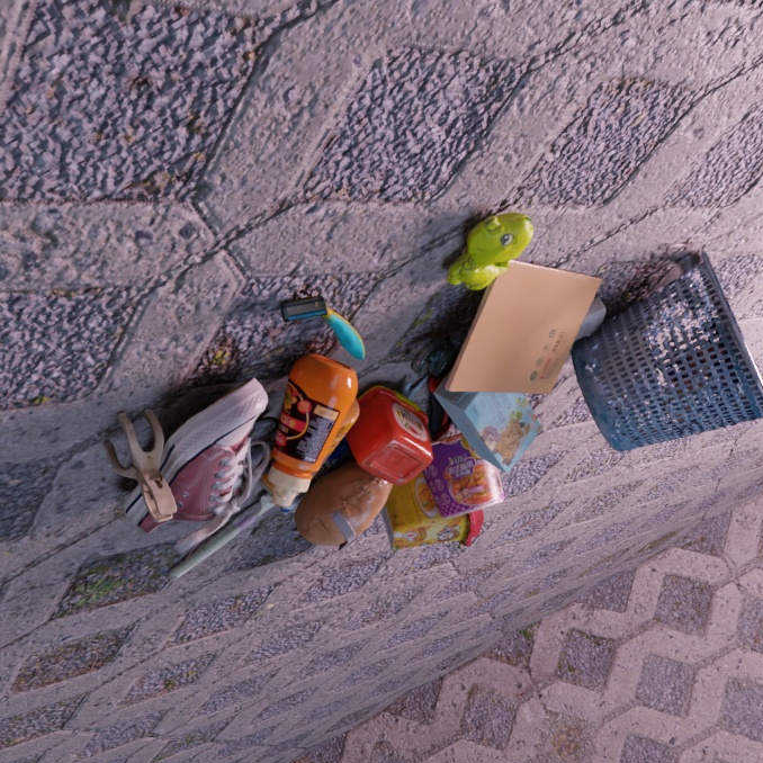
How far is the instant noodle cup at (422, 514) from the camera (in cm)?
141.3
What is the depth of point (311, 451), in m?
1.05
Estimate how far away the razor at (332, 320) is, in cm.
93.8
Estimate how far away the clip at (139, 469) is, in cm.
92.7
